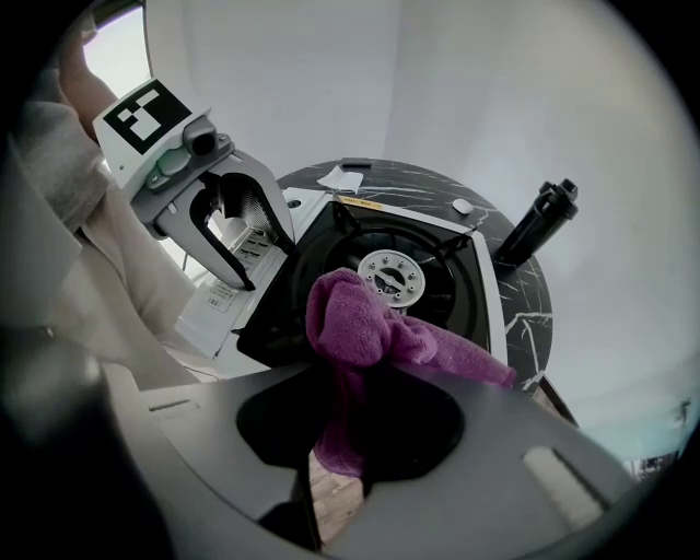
[request] What's the depth to the cloth at x=352, y=318?
[reply] 94 millimeters
[request] What's the depth to the burner at x=391, y=275?
[reply] 171 millimeters
[request] What's the depth to the spot at x=480, y=312?
[reply] 140 millimeters
[request] What's the depth to the spot at x=307, y=143?
[reply] 606 millimeters
[request] What's the depth to the spot at x=209, y=335?
[reply] 117 millimeters
[request] What's the depth to the spot at x=409, y=337?
[reply] 96 millimeters
[request] Is the spot at x=293, y=307 farther from the camera than the spot at x=348, y=188, or is it the other way around?
[reply] the spot at x=348, y=188
